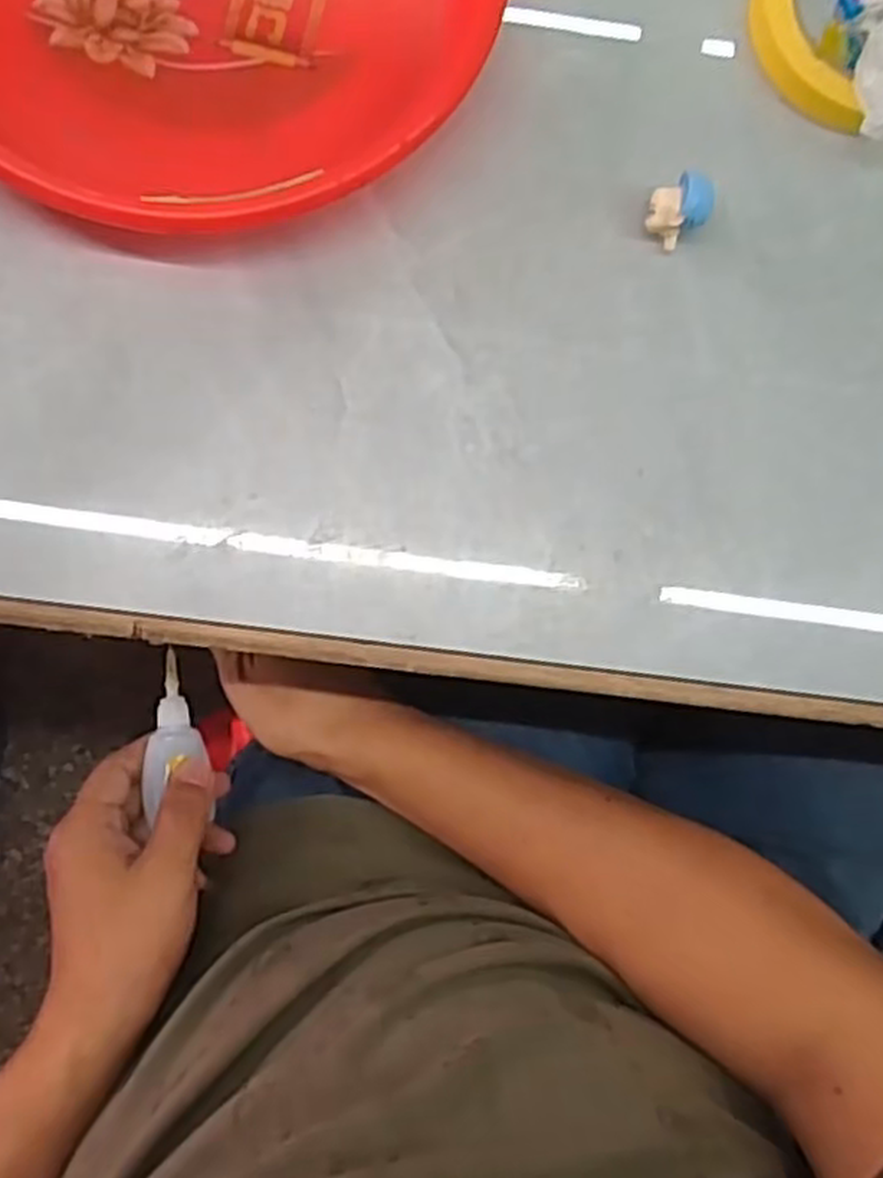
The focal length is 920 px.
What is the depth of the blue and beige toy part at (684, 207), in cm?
38.7
